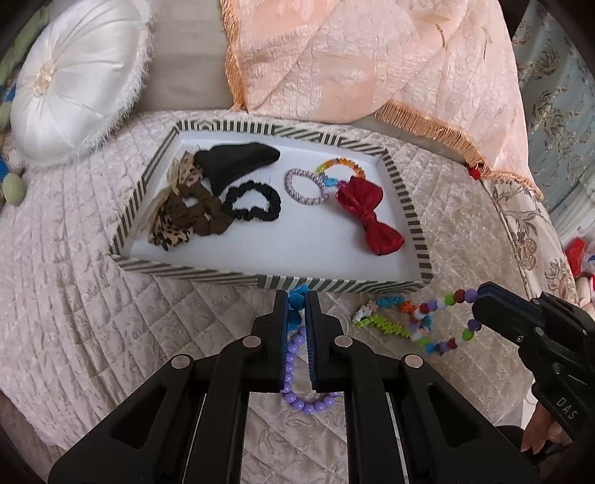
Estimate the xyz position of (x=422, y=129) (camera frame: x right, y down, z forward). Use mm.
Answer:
(256, -230, 368)

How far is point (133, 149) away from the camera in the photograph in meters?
0.26

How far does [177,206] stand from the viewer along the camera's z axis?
19.1 cm

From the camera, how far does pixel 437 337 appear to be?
19.2 centimetres

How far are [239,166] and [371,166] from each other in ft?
0.65

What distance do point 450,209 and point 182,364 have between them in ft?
1.34

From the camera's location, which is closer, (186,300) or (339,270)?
(186,300)

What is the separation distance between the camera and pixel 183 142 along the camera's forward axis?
27.7 cm

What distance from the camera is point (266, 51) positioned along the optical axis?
0.867 ft

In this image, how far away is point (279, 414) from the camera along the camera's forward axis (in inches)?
5.58

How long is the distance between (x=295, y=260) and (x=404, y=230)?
138 mm

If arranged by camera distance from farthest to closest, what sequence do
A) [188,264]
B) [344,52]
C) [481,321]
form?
1. [344,52]
2. [188,264]
3. [481,321]

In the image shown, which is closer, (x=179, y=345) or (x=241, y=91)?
(x=179, y=345)

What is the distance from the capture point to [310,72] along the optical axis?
1.008 ft

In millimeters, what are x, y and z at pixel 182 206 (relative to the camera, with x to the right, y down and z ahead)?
(-105, -35, 194)

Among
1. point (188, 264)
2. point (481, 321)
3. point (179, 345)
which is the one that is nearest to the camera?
point (481, 321)

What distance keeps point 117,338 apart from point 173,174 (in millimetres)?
170

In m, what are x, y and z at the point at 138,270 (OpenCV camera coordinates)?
(-0.143, 0.024, 0.174)

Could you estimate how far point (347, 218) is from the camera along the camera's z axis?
0.842 feet

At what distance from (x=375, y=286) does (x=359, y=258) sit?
0.05m

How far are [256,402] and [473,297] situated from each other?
0.551 ft

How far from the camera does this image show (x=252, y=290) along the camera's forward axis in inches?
7.74

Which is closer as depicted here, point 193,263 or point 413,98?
point 193,263
